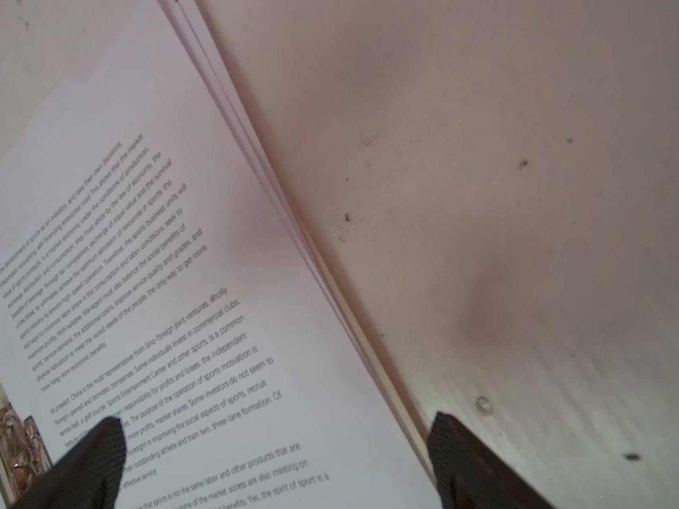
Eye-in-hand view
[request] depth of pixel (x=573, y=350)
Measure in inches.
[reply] 5 inches.
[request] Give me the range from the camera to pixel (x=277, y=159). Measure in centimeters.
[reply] 14 centimeters.
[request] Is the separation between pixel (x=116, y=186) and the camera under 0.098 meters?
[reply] No.
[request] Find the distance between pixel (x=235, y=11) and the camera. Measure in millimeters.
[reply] 134 millimeters.
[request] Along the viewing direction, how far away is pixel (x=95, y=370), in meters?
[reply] 0.17 meters.
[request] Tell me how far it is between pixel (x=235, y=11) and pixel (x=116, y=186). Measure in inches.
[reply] 4 inches.
